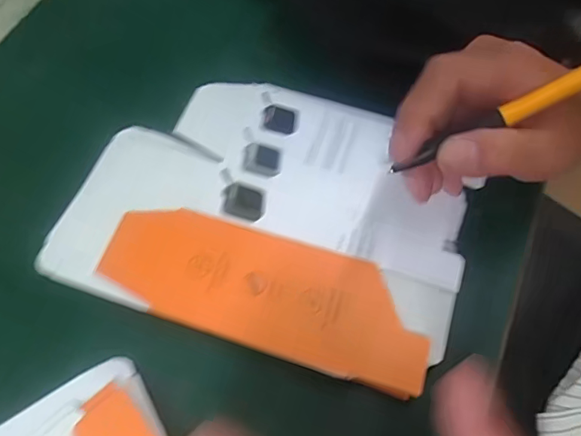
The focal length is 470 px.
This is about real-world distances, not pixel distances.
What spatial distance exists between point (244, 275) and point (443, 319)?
0.109 meters

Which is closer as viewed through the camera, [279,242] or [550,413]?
[279,242]

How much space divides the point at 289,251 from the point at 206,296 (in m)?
0.051

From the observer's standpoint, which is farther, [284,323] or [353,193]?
[353,193]

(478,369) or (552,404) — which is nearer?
(478,369)

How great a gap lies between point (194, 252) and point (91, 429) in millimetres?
98

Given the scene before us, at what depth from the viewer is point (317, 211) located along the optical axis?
0.274m

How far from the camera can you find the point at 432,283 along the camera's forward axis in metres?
0.255

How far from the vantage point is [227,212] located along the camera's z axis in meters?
0.276

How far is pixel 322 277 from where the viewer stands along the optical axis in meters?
0.258

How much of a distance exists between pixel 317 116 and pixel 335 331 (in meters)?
0.136

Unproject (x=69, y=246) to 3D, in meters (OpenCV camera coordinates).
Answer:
(-0.125, 0.016, 0.273)

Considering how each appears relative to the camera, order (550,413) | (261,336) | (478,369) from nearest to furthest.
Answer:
(478,369)
(261,336)
(550,413)

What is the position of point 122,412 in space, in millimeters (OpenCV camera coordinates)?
(-83, 96, 240)

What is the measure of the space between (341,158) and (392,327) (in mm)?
105

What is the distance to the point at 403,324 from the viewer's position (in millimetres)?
247

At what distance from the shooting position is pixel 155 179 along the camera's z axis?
0.288m

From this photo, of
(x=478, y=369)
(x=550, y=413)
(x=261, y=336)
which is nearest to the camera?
(x=478, y=369)

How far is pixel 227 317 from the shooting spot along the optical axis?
0.824 feet

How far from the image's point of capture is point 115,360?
261 millimetres

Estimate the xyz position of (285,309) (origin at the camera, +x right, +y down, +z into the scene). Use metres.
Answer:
(-0.003, 0.049, 0.252)

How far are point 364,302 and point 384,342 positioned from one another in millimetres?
23

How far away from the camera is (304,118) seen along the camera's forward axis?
29.9 cm
